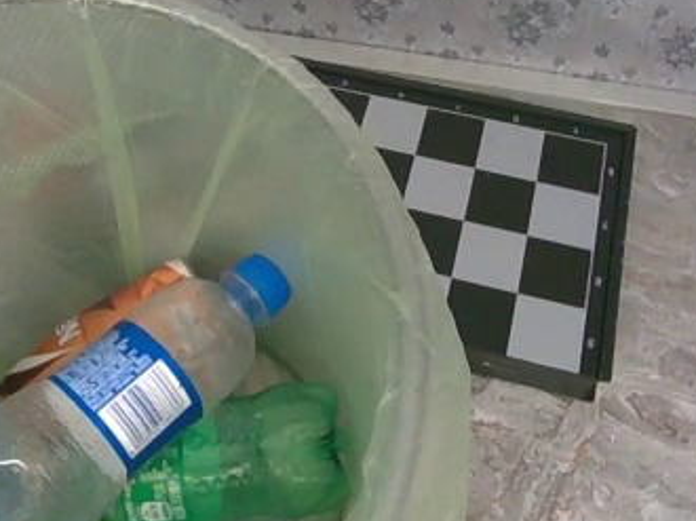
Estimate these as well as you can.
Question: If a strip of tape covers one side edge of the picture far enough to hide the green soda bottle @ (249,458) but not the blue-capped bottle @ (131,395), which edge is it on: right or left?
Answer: right

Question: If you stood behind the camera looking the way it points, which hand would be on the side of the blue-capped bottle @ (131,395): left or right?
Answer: left

